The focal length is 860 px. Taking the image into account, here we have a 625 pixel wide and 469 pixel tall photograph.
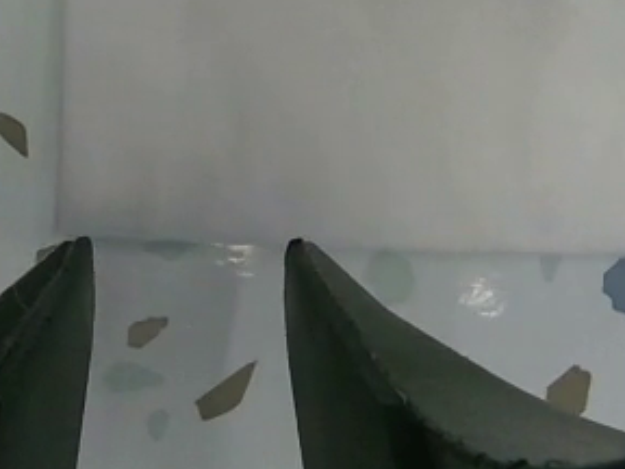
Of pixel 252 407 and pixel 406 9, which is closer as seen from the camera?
pixel 406 9

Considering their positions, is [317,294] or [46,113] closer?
[317,294]

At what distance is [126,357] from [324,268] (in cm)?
7.1

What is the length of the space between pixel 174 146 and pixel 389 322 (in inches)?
2.94

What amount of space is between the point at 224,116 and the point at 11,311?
0.075m

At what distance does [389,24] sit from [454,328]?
7.2 centimetres

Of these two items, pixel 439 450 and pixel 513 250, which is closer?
pixel 439 450

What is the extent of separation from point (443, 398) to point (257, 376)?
0.112 m

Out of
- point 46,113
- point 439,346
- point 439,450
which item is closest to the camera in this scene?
point 439,450

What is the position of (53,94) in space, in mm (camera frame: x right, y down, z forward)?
(-51, -27, 161)

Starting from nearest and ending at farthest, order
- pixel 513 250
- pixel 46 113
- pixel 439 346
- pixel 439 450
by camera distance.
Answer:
pixel 439 450
pixel 439 346
pixel 46 113
pixel 513 250

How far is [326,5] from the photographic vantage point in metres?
0.165

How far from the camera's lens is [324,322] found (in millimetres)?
114

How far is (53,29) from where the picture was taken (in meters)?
0.156

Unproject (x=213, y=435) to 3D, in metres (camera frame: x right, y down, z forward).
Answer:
(-0.023, 0.046, 0.200)

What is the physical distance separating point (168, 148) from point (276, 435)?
0.245ft

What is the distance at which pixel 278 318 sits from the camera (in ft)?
0.626

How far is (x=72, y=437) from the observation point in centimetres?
12.7

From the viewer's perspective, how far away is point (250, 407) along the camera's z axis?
0.653 feet

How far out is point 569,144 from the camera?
0.187 meters

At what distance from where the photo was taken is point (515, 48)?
17.6cm

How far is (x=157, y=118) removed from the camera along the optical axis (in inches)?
6.58

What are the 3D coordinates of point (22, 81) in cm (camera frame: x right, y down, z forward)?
(-5.6, -3.0, 15.9)
